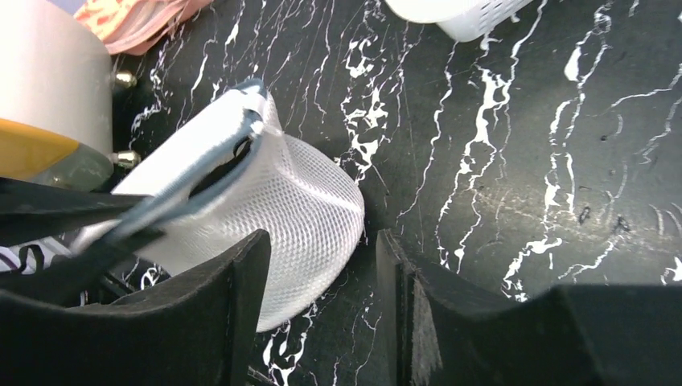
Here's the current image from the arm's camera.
Farther one, pixel [347, 252] or pixel [441, 43]?
=> Pixel [441, 43]
Farther one, pixel [87, 103] or pixel [474, 158]?
=> Pixel [87, 103]
Farther one, pixel [152, 27] or pixel [318, 76]?
=> Pixel [152, 27]
